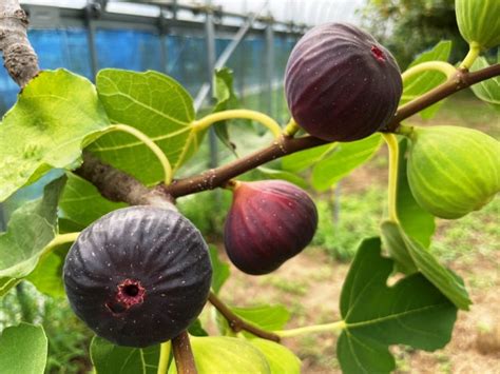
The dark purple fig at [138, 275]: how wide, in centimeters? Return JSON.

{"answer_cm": 5.3}

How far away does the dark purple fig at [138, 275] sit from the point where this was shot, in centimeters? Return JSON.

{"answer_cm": 31.8}

